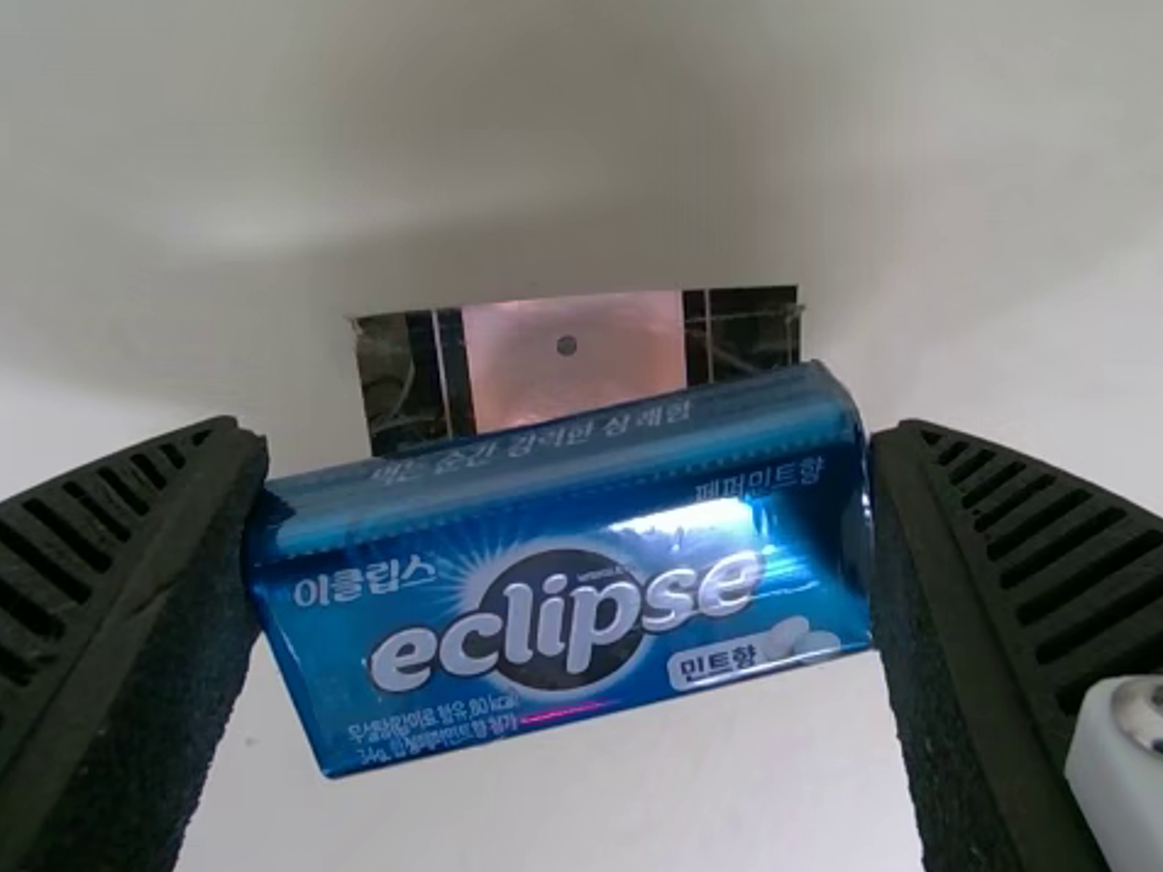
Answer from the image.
Prompt: What gripper opening do I need for the blue box at (x=626, y=555)?
Response: 3.7 centimetres

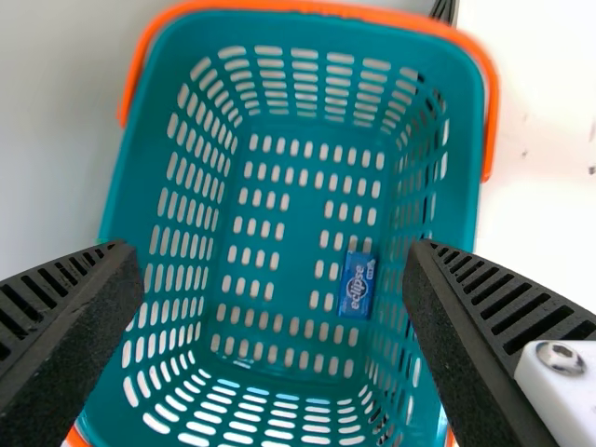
Prompt: What gripper opening do I need for the small blue box at (x=357, y=284)?
Response: 3.9 centimetres

